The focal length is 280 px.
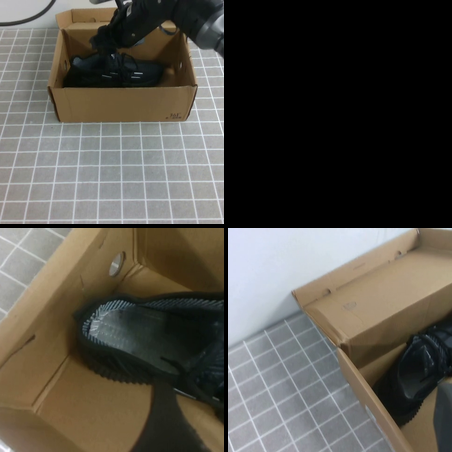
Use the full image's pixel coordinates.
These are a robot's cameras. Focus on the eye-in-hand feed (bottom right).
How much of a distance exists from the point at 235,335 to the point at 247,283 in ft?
0.451

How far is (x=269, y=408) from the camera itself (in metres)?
0.540

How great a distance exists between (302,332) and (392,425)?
0.320 m

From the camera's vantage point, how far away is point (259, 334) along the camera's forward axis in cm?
63.4

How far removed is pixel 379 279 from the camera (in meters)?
0.595

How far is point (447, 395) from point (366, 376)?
45.4cm

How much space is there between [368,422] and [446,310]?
0.877 ft

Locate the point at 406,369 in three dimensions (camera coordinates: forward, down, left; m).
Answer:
(0.466, 0.049, -0.110)

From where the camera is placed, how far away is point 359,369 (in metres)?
0.554

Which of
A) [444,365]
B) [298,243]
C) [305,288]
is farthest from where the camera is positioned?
[305,288]

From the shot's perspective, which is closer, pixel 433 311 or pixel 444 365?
pixel 444 365

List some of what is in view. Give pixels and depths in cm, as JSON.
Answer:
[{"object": "shoe box", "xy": [399, 298], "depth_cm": 49.9}]

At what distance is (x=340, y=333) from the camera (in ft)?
1.529

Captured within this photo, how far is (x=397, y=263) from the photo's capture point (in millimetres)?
633

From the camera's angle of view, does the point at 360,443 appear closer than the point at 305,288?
Yes

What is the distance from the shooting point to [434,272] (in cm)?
53.5

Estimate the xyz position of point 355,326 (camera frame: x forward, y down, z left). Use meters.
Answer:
(0.471, -0.023, -0.025)

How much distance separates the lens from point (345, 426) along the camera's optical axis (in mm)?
505
